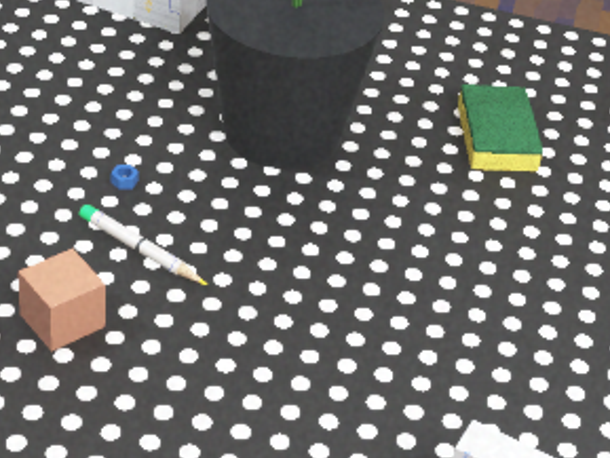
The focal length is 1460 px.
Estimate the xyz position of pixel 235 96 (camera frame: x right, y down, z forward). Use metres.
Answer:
(-0.057, -0.110, 1.209)

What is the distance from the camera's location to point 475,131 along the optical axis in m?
1.28

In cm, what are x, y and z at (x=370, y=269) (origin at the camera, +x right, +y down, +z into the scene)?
(5.2, 3.2, 117.0)

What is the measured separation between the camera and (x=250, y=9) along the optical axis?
3.912ft

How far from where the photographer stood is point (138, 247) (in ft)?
3.79

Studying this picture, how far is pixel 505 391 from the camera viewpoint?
1085 mm

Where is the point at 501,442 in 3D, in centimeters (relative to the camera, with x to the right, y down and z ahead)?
(12.7, 13.8, 95.0)

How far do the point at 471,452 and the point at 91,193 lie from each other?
42.4cm

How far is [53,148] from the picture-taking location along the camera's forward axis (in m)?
1.25

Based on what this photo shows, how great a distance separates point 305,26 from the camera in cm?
118.2

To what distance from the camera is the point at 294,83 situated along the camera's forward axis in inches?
46.10

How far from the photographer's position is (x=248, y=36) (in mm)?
1163

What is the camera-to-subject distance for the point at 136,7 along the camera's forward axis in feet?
4.55
